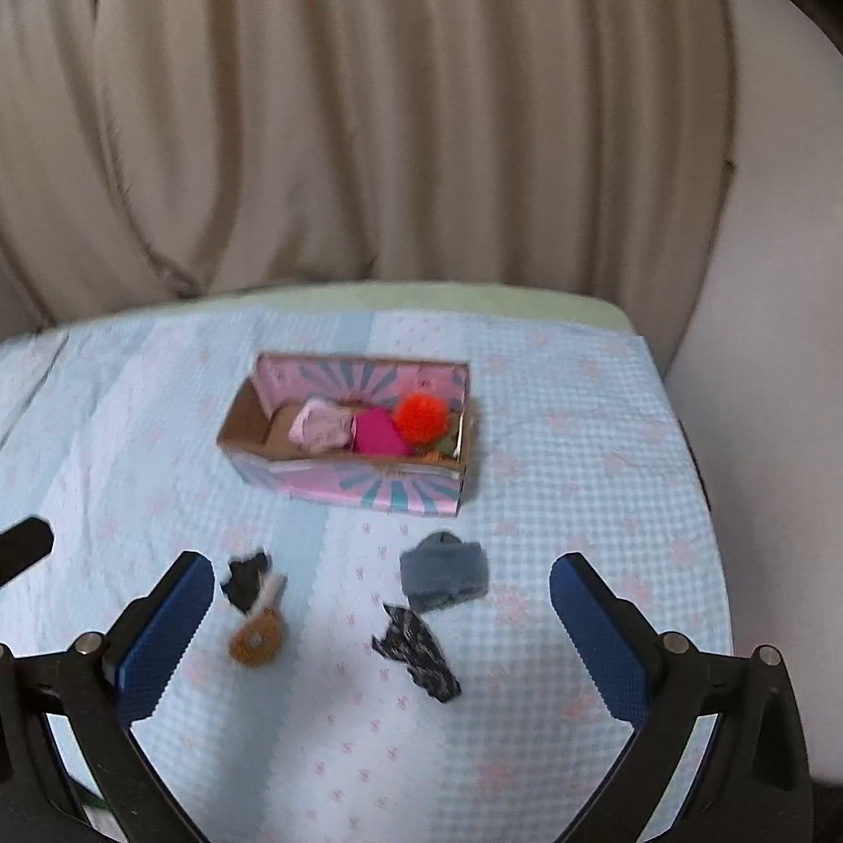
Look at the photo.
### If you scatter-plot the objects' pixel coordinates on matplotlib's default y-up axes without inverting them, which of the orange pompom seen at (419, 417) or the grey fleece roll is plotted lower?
the orange pompom

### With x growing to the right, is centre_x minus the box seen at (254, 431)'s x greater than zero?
yes

